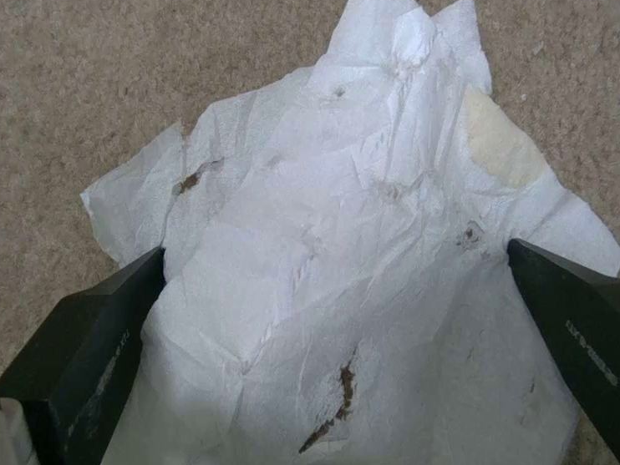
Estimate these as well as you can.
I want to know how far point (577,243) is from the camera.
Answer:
11.0 cm
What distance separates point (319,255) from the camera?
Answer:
9.8 cm
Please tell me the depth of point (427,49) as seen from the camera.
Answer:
11.1 cm
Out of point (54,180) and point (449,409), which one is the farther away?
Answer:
Point (54,180)
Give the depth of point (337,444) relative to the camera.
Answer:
9.5 cm
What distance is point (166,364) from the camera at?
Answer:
9.7 cm
